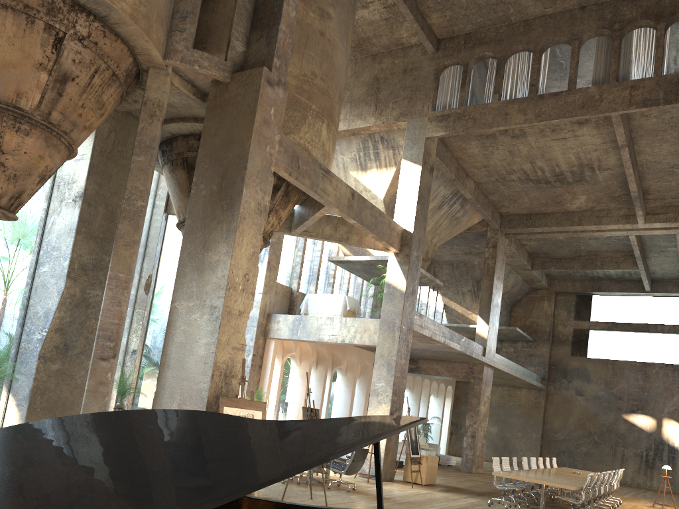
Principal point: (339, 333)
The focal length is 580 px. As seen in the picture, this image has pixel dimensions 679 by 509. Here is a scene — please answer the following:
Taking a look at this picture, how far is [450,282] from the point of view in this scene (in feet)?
89.9

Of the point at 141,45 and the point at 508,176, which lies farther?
the point at 508,176

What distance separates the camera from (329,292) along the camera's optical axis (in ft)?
65.4

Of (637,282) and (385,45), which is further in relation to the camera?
(637,282)

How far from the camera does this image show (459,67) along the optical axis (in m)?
15.3

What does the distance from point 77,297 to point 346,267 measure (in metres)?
10.3

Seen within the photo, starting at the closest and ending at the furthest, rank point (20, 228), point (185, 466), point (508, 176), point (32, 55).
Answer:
point (185, 466)
point (32, 55)
point (508, 176)
point (20, 228)

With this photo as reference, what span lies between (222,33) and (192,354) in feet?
20.9

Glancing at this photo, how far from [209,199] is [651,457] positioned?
24.3 metres

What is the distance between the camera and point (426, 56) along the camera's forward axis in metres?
15.5

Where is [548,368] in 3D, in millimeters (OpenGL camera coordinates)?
(10252, -1744, -28556)

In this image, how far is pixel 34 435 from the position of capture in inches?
70.7

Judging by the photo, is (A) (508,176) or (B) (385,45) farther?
(A) (508,176)

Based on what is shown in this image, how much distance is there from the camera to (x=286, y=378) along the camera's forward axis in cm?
6119

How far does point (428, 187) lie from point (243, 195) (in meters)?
8.02

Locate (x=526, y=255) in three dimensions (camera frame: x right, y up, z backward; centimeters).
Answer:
(806, 335, -2507)

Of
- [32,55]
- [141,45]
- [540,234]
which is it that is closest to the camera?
[32,55]

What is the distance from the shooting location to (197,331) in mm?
8442

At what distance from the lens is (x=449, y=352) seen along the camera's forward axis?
18.9 m

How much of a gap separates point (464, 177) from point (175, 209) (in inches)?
380

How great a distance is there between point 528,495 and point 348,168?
10498 millimetres

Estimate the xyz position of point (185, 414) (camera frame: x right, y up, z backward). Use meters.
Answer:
(-0.54, -0.29, -2.06)

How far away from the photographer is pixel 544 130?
15.0 metres
